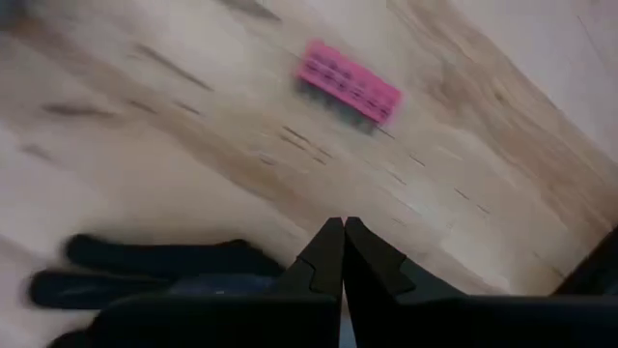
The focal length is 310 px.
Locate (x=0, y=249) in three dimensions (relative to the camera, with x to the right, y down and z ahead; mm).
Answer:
(-151, 36, 152)

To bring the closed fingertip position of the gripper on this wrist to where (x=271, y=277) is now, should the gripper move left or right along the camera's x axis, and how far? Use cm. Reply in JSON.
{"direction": "left", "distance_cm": 3.0}

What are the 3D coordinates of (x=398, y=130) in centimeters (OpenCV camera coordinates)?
(4.4, -2.3, 15.6)

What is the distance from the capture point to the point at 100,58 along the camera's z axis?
13.7cm

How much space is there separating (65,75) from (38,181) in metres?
0.052

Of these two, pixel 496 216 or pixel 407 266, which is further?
pixel 496 216

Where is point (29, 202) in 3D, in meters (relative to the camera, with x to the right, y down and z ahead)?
(-0.134, 0.013, 0.148)

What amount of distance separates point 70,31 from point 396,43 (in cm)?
14.4

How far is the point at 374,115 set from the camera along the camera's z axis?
0.150 metres

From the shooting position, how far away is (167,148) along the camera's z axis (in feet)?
0.487

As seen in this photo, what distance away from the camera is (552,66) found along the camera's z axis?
155 millimetres

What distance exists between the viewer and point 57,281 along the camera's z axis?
0.152 meters

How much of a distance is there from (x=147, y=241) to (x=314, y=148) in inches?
3.79

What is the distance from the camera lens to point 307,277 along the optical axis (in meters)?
0.064

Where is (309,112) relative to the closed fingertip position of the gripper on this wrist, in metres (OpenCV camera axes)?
(-0.011, -0.048, 0.041)

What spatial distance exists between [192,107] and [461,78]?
130mm

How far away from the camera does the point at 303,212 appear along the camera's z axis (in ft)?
0.529

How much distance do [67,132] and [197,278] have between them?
0.298 feet

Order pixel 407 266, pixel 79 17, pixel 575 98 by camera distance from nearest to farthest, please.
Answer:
pixel 407 266 < pixel 79 17 < pixel 575 98

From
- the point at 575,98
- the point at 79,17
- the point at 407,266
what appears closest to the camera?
the point at 407,266

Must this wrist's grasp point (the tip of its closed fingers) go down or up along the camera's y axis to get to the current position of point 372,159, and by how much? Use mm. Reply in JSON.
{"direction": "up", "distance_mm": 27}

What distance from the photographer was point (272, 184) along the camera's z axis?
15.7cm

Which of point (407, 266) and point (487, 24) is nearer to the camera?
point (407, 266)

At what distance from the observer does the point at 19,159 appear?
14.4 cm

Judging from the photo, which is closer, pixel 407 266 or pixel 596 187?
pixel 407 266

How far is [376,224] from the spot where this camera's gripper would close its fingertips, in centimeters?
6.2
